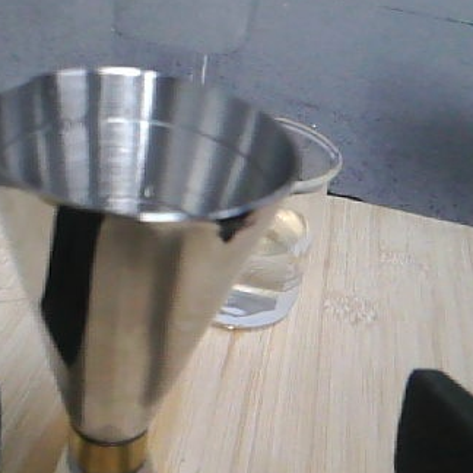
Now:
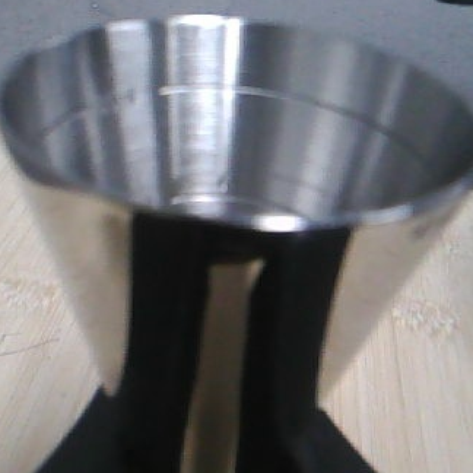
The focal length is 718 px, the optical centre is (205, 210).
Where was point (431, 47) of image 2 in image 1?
[414, 92]
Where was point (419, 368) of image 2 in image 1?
[337, 346]
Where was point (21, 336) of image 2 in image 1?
[12, 290]
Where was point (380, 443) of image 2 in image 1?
[292, 396]
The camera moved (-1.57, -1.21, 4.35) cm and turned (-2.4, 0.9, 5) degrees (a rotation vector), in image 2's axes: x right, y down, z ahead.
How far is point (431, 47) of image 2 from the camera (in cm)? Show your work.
In image 1: (414, 92)
Lens distortion: small
With the camera's turn undone = (414, 92) rotated by (2.4, -0.9, -5) degrees = (391, 44)
Disparity in x = 391 − 431 = -40 px
Pixels from centre = 391 − 205 = 186 px
Depth = (focal length × move right − pixels from centre × move ahead) / disparity = (718 × (-1.57) − 186 × 4.35) / (-40) = (-1127.26 − 809.1) / (-40) = -1936.36 / (-40) = 48.4 cm
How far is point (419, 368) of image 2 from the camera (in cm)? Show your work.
In image 1: (337, 346)
Lens distortion: small
With the camera's turn undone = (337, 346) rotated by (2.4, -0.9, -5) degrees = (334, 303)
Disparity in x = 334 − 419 = -85 px
Pixels from centre = 334 − 205 = 129 px
Depth = (focal length × move right − pixels from centre × move ahead) / disparity = (718 × (-1.57) − 129 × 4.35) / (-85) = (-1127.26 − 561.15) / (-85) = -1688.41 / (-85) = 19.9 cm
